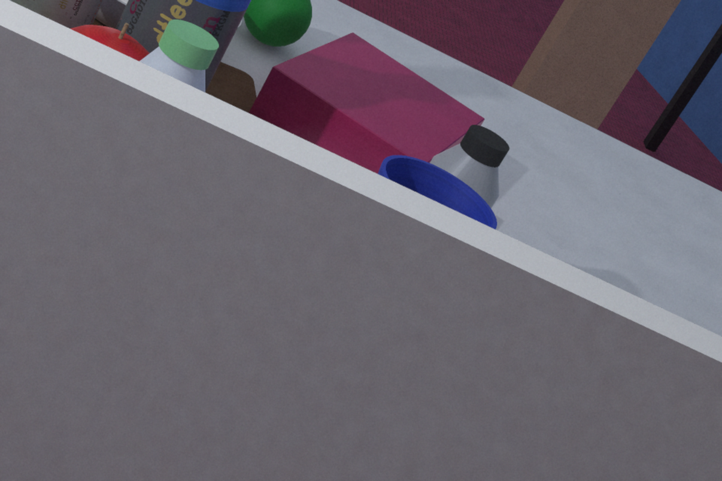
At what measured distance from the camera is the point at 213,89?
3.499ft

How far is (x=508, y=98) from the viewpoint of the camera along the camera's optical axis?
1398 millimetres

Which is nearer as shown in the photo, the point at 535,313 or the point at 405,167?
the point at 535,313

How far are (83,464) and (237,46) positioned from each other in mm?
713

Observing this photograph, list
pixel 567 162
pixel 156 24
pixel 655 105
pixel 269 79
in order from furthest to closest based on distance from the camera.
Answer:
pixel 655 105 > pixel 567 162 > pixel 269 79 > pixel 156 24

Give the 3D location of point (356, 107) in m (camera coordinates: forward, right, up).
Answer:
(1.049, -0.004, 0.096)

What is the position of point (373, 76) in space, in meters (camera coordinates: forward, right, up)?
(1.123, 0.010, 0.128)

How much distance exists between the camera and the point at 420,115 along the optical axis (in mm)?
1101

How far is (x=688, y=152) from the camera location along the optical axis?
4119mm

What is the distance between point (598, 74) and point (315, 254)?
2325mm

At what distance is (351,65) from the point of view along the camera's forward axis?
1118 millimetres

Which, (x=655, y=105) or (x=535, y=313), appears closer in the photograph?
(x=535, y=313)

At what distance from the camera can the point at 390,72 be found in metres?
1.150

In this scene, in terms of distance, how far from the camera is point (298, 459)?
1.607ft

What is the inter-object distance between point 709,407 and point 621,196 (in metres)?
0.854

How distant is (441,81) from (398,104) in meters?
0.250

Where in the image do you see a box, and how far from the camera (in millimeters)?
(362, 104), 1060 millimeters

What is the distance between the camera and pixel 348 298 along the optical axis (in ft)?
1.510
